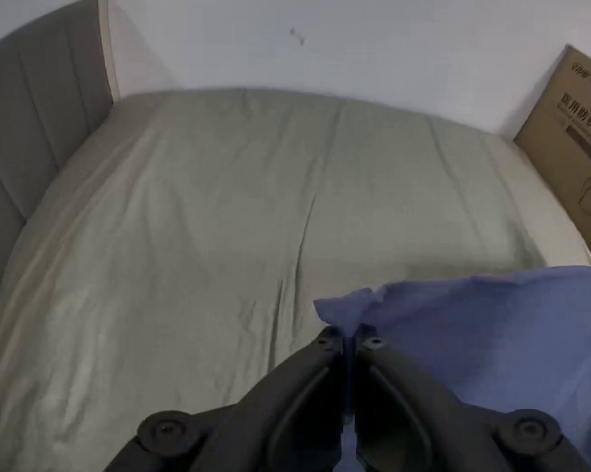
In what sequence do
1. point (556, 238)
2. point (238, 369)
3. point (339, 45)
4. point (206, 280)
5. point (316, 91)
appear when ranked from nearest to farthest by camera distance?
point (238, 369), point (206, 280), point (556, 238), point (339, 45), point (316, 91)

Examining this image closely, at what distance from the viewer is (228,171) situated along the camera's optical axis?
453 mm

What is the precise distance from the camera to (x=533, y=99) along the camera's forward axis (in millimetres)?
579

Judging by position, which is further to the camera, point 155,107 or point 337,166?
point 155,107

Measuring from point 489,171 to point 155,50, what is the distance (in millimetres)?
1036

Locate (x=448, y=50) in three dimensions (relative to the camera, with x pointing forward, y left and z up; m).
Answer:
(0.527, -0.425, 0.555)

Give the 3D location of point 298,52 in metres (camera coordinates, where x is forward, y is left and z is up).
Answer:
(0.596, 0.015, 0.506)

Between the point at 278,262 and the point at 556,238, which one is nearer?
the point at 278,262

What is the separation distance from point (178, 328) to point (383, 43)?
0.79 meters

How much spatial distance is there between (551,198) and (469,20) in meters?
0.62

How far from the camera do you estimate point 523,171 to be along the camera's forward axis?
59.1 cm

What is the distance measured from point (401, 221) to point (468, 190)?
0.764ft

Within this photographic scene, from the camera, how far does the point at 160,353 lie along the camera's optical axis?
0.27 metres

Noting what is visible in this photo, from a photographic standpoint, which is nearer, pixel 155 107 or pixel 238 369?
pixel 238 369

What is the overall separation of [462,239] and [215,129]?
0.56m

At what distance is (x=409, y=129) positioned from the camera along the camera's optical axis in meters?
0.62

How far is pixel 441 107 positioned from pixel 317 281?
0.76 meters

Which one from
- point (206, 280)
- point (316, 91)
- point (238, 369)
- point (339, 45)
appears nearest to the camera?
point (238, 369)

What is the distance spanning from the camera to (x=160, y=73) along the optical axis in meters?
0.63

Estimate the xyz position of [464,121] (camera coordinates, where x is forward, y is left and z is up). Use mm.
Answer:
(718, -593, 417)

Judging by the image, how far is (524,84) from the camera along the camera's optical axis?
1.785 feet

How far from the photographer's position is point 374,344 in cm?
9.0

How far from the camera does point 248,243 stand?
0.37m
